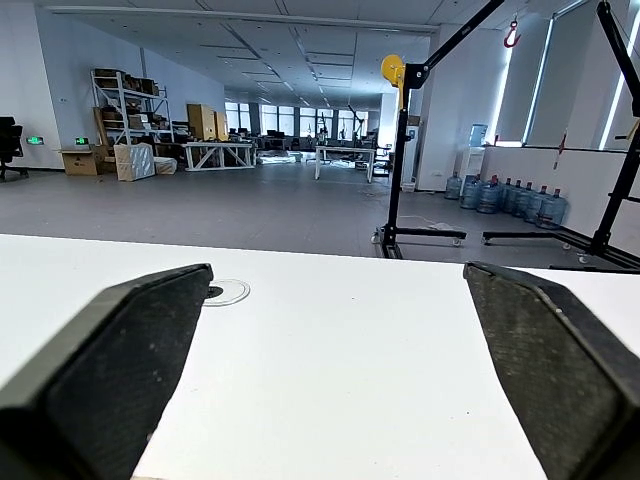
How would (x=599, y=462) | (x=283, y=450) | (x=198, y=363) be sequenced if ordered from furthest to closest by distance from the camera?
(x=198, y=363)
(x=283, y=450)
(x=599, y=462)

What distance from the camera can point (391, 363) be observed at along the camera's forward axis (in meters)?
0.243

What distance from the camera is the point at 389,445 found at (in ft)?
0.592

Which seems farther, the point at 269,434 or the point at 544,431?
the point at 269,434

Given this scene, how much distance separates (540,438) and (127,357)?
0.088m

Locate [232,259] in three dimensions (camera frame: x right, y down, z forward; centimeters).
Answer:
(-13.5, 0.6, 41.6)

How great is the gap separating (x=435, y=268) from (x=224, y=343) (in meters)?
0.294

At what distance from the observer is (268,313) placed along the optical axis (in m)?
0.298

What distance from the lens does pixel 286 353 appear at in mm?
247

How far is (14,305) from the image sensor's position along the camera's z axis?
0.288 metres

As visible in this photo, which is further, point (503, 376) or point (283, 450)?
point (283, 450)

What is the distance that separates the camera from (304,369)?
0.232 meters

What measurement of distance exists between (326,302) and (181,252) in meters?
0.238

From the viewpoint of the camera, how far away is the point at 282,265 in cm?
40.7

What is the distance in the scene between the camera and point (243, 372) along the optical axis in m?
0.225

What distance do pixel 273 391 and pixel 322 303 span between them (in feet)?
0.405

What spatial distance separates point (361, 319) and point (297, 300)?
7.2cm

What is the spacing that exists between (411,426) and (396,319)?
0.118m

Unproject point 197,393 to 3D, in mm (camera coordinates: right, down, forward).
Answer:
(-90, 94, 206)

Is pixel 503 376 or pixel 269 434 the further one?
pixel 269 434

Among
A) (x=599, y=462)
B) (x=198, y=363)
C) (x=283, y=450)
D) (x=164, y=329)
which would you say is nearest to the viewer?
(x=599, y=462)

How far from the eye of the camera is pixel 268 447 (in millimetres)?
174

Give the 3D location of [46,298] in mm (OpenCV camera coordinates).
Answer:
(-284, 43, 302)
